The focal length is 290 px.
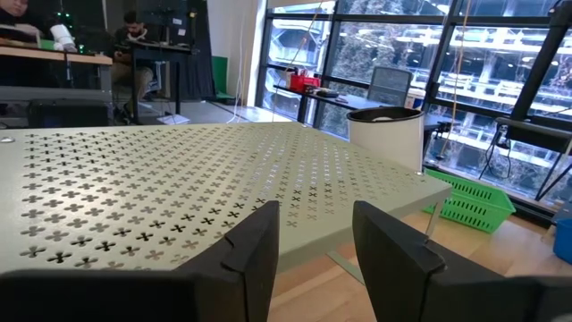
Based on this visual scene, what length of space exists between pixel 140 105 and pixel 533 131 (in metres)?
3.703

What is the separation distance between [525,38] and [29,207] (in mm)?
3482

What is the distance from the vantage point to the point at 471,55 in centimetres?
287.4

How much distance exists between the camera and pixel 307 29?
4170 mm

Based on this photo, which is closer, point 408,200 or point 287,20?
point 408,200

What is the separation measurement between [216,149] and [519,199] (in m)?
0.708

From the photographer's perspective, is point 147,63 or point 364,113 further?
point 147,63

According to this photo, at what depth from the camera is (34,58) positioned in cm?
229.8

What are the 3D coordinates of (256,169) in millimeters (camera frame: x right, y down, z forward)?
(-26, 5, 237)

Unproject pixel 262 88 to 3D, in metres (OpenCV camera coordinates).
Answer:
(-0.454, -1.303, 4.985)

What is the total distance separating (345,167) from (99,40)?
339.9 centimetres

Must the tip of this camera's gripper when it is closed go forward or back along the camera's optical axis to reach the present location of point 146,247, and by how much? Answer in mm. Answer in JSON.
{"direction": "forward", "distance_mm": 22}

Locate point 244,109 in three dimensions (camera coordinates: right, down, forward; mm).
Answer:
(-725, -888, 4746)

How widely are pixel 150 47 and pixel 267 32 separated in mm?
2377

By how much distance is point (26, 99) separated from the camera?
86.33 inches

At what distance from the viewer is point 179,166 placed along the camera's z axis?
0.220 metres

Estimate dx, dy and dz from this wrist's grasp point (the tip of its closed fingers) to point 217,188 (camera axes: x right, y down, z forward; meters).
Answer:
(-0.058, -0.003, 0.086)

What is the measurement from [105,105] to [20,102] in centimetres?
59.1

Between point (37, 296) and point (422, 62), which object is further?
point (422, 62)

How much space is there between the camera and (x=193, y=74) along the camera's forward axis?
186.33 inches

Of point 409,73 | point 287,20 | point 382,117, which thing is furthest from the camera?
point 287,20

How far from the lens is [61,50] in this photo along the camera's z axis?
7.401 feet

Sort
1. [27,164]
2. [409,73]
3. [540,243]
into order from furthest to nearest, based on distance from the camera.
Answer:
[409,73]
[540,243]
[27,164]

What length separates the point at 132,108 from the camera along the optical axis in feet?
10.480

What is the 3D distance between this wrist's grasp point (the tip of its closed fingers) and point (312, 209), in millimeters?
77

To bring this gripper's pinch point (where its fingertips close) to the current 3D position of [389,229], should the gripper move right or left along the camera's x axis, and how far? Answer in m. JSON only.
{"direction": "right", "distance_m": 0.018}

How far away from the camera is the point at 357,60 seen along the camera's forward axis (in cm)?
372.3
